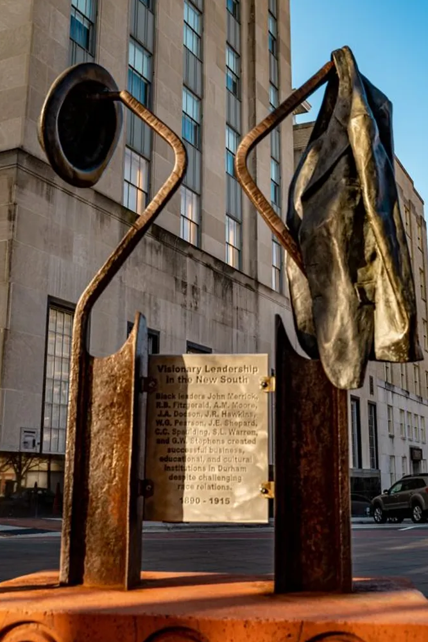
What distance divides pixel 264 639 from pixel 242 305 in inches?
1193

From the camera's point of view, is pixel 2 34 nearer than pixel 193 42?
Yes

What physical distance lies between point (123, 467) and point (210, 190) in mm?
28641

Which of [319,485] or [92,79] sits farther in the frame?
[92,79]

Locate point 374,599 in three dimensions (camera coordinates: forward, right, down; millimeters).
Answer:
(3748, 804, 1395)

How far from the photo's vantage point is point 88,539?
13.9 feet

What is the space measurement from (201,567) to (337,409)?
5.19 metres

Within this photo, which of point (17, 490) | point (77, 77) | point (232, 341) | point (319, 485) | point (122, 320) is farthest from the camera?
point (232, 341)

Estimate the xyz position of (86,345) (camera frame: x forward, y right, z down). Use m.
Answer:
(4.69, -0.81, 0.15)

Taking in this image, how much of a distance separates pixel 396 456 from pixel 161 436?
50.8m

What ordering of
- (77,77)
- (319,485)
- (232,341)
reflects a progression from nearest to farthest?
(319,485) < (77,77) < (232,341)

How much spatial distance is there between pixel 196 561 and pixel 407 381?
51515 mm

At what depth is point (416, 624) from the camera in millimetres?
3165

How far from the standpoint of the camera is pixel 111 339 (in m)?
24.5

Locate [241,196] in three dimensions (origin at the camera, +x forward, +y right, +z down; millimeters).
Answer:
(35549, 1320, -5978)

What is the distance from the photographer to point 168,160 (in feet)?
95.4

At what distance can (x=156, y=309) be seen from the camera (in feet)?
89.3

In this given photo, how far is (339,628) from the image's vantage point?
323 centimetres

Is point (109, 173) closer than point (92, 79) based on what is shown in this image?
No

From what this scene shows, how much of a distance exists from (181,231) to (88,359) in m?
25.9

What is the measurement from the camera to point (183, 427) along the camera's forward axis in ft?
14.7

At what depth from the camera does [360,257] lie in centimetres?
427

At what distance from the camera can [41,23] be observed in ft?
74.8
